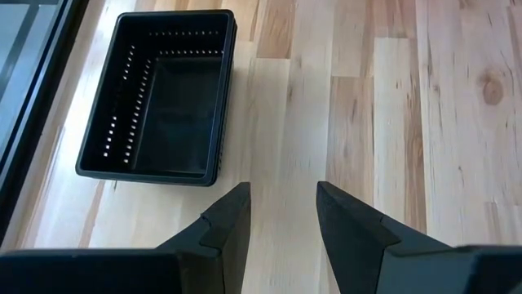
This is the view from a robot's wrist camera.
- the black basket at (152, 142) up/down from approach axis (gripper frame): 30 mm down.
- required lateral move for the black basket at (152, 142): Left.
